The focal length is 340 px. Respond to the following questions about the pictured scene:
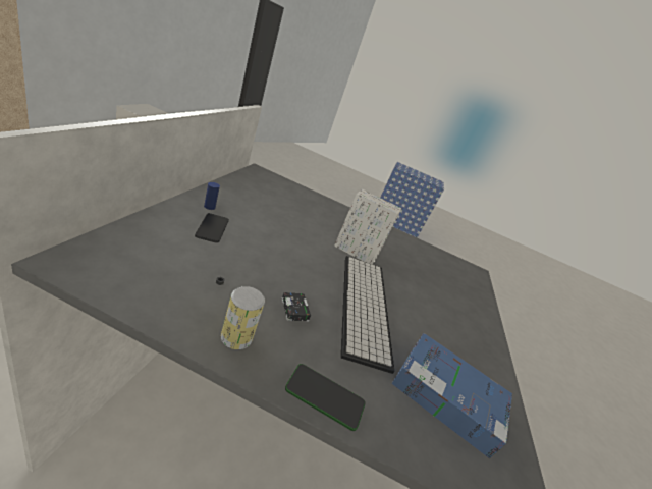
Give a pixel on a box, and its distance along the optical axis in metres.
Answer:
(295, 307), 0.841 metres

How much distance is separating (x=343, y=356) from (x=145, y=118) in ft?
2.632

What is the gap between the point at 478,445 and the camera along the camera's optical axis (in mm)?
697

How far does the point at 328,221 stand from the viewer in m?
1.351

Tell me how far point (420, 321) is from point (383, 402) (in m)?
0.342

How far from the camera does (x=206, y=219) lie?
3.459ft

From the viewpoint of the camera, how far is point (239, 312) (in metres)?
0.648

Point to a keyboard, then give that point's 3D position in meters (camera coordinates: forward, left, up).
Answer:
(366, 317), at (0.908, -0.107, -0.194)

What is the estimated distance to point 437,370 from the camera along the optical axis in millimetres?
770

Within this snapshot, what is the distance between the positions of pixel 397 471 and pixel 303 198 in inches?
41.92

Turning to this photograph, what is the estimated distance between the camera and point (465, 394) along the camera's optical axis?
73.5 cm

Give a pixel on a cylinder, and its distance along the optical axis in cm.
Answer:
[211,196], 109.8 cm

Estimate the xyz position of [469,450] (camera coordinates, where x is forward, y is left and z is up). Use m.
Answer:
(0.692, -0.291, -0.419)

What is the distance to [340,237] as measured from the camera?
3.876ft

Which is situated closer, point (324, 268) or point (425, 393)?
point (425, 393)

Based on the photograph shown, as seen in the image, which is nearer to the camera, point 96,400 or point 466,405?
point 466,405

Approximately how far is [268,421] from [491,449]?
1.098m

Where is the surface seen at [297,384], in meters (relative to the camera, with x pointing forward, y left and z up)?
(0.676, 0.056, -0.278)

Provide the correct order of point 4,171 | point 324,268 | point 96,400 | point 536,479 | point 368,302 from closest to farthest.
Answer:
point 4,171 → point 536,479 → point 368,302 → point 324,268 → point 96,400

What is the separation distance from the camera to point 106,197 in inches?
35.20
